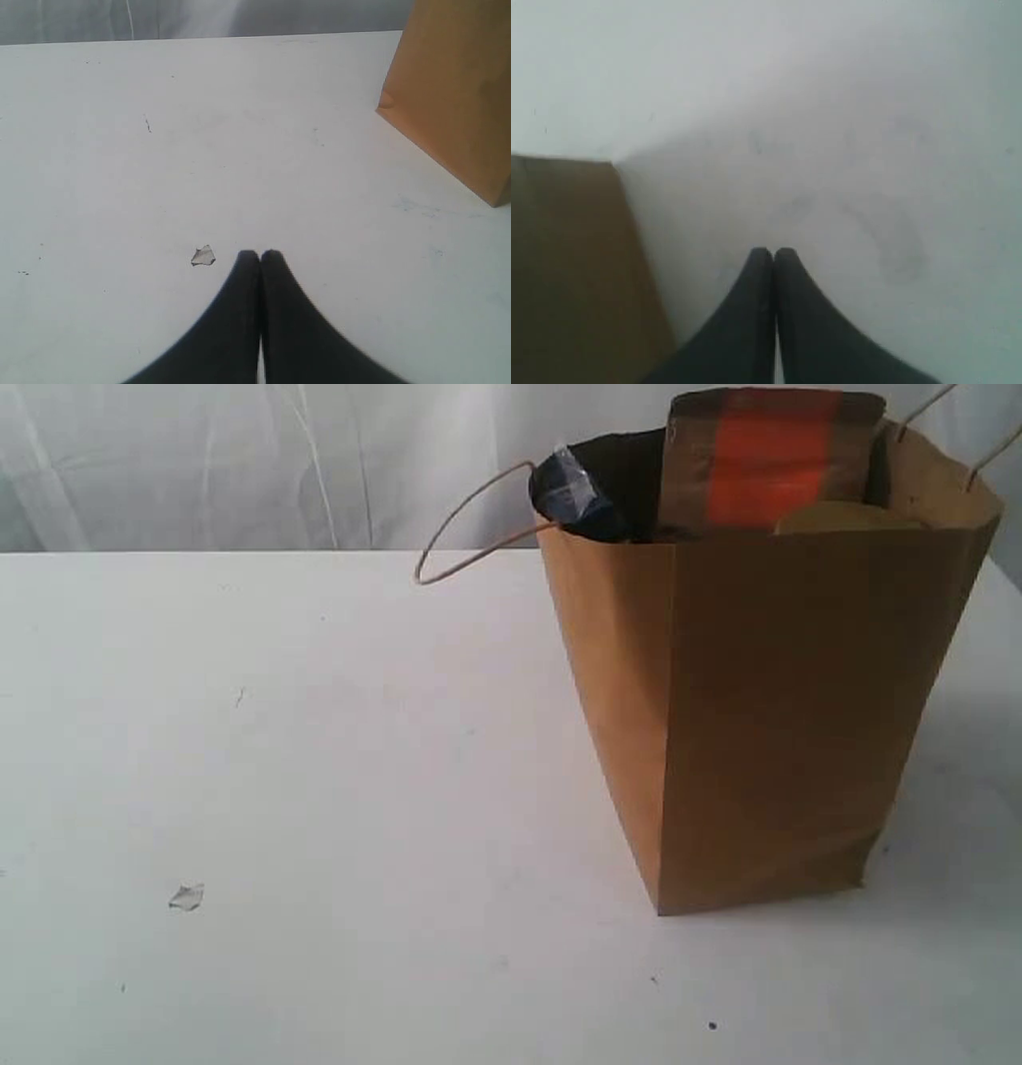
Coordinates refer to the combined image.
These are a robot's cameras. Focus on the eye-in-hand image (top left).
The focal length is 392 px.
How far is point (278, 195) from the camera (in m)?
0.428
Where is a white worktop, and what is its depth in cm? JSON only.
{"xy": [160, 160], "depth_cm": 45.2}
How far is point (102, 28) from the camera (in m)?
0.695
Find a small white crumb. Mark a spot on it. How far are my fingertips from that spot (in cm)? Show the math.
Where the fingertips would meet: pixel (259, 279), depth ≈ 12.0 cm
Small white crumb: pixel (204, 256), depth ≈ 35.3 cm
Forward = object depth - fingertip depth = 35.3 - 12.0 = 23.3 cm
Right of the fingertips ≈ -4.7 cm
Down from the fingertips ≈ 4.2 cm
Total distance = √(forward² + right² + down²) = √(23.3² + (-4.7)² + 4.2²) = 24.1 cm
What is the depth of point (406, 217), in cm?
42.2
